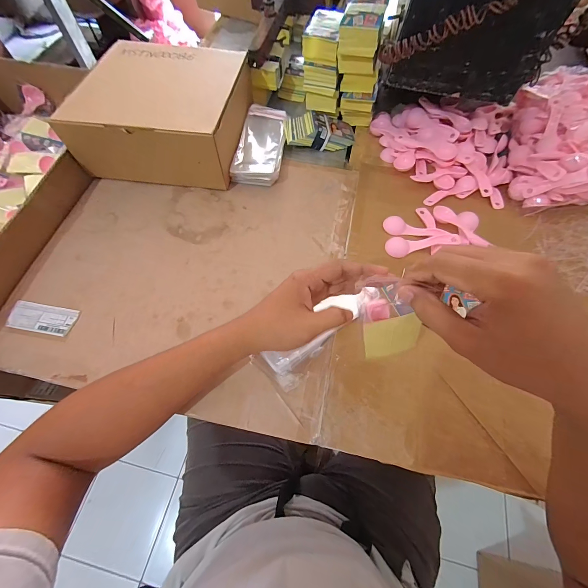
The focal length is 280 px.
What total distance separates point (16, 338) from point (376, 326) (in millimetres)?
482

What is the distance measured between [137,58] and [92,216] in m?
0.295

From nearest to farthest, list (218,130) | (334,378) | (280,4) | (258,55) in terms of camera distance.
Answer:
(334,378) → (218,130) → (258,55) → (280,4)

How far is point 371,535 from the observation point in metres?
0.424

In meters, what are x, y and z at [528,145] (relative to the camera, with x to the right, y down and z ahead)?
(0.414, -0.263, 0.496)

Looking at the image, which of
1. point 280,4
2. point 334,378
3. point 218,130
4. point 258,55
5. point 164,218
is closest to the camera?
point 334,378

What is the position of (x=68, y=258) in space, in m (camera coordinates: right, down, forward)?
(-0.339, -0.053, 0.422)

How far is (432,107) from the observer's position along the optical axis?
1.801 ft

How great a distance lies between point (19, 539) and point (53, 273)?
33.5 cm

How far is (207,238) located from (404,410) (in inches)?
14.87

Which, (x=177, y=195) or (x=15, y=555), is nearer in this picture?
(x=15, y=555)

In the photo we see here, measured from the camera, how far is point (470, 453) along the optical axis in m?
0.340

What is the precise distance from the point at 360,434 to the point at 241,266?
0.928 ft

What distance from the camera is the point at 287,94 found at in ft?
2.066

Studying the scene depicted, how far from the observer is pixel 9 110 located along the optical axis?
0.699 metres

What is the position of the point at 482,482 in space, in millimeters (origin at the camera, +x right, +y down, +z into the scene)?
(220, 221, 329)

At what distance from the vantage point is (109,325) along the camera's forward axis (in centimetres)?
38.7

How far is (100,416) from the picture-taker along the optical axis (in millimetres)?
285

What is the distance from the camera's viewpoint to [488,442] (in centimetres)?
34.4

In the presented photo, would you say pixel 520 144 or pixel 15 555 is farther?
pixel 520 144

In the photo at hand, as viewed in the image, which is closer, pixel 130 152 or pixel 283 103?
pixel 130 152

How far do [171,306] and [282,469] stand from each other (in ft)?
1.151

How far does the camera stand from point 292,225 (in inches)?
18.35
